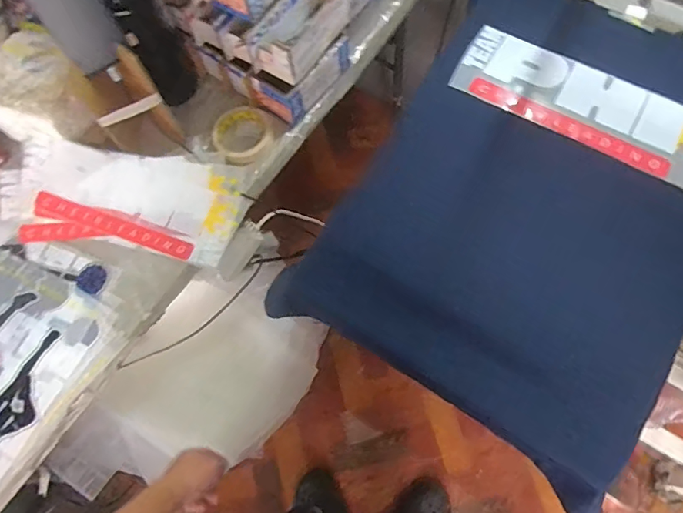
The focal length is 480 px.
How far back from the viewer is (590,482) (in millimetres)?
516

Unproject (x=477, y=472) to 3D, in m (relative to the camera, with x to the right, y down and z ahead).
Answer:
(0.379, 0.595, 1.344)

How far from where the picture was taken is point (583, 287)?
0.599m

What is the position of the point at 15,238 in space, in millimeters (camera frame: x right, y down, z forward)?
(-529, -31, 798)

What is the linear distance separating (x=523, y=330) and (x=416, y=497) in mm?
881

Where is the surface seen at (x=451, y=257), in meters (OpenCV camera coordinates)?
(0.150, 0.001, 0.648)

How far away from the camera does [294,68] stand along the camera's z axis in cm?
71.4

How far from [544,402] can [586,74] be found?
44.8 cm

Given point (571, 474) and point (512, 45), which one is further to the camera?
point (512, 45)

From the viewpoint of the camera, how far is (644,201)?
1.927 ft

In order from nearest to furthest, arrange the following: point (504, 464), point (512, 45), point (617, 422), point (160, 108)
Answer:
point (617, 422) < point (512, 45) < point (160, 108) < point (504, 464)

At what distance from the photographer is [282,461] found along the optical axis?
4.603 ft

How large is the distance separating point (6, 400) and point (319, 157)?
1327 millimetres

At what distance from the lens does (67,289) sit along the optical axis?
0.759 meters

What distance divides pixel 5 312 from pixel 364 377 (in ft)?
3.125

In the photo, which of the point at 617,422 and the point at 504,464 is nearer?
the point at 617,422

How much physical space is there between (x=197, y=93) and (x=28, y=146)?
0.928ft

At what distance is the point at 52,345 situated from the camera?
72.1cm

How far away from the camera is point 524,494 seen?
1.321 meters

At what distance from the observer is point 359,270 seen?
2.046ft

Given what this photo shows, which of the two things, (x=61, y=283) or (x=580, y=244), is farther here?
(x=61, y=283)

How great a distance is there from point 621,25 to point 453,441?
109.9cm

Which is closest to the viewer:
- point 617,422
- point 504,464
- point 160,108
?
point 617,422
